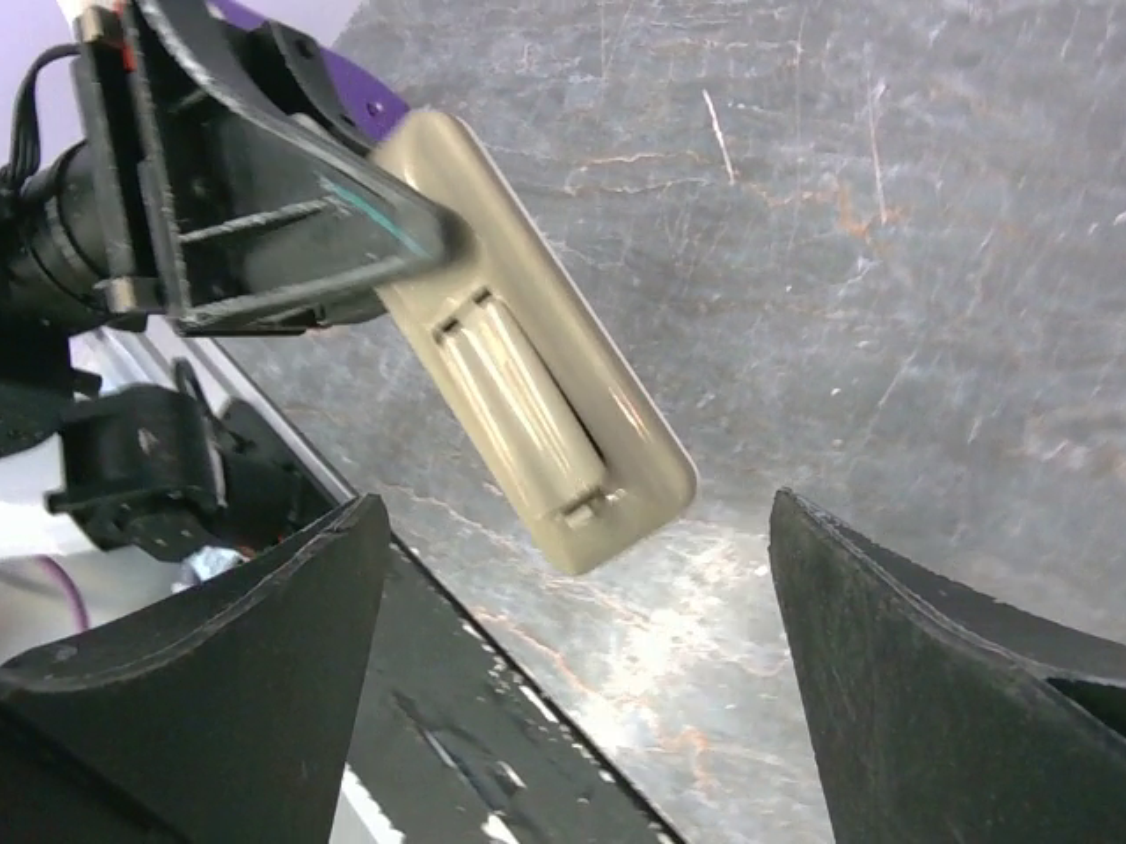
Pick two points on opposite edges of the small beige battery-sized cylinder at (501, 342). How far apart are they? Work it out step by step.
Real size ≈ 4.6 cm
Endpoints: (438, 384), (578, 292)
Apparent size = √((578 − 438)² + (384 − 292)²) = 168 px
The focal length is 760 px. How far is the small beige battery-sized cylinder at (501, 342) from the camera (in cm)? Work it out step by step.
Depth = focal length × real size / apparent size = 760 × 4.6 / 168 = 20.8 cm
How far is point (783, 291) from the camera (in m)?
0.404
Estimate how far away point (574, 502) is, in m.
0.199
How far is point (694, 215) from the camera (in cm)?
44.0
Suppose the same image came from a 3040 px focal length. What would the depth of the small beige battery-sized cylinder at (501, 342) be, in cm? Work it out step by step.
Depth = focal length × real size / apparent size = 3040 × 4.6 / 168 = 83.2 cm
